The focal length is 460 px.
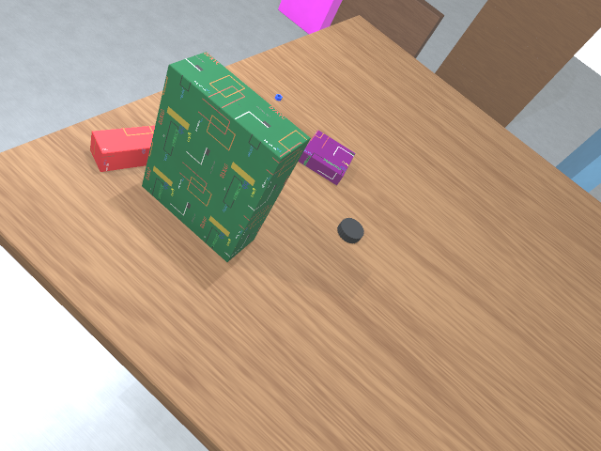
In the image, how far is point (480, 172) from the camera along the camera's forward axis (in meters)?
1.073

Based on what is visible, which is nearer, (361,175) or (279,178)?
(279,178)

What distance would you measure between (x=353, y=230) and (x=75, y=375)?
2.536 feet

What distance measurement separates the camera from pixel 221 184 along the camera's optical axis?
57.2cm

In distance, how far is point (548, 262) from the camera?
0.964 meters

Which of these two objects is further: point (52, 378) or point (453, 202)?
point (52, 378)

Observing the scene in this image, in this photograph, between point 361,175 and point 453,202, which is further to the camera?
point 453,202

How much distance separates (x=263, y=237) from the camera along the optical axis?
70.3cm

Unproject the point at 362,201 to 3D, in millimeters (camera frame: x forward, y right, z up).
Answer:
(845, 114, 44)

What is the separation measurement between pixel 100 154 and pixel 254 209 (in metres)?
0.246

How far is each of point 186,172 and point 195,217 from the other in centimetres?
6.9

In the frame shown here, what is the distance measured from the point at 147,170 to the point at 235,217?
6.01 inches

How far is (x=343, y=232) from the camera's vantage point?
2.490ft

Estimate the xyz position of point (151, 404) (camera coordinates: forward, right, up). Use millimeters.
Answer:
(1116, -357, -430)

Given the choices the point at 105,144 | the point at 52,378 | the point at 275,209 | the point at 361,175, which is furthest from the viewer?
the point at 52,378

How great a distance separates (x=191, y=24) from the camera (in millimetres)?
2145

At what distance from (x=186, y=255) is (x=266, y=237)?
0.422ft

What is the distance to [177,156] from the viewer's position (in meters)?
0.590

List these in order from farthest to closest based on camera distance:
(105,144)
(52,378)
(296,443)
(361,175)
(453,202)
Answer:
(52,378) > (453,202) > (361,175) > (105,144) > (296,443)

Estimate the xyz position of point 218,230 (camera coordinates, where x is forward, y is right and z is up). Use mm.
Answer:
(623, -110, -7)

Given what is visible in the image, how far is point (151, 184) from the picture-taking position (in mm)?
653

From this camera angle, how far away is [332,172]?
0.826 meters

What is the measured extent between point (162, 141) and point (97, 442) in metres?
0.779
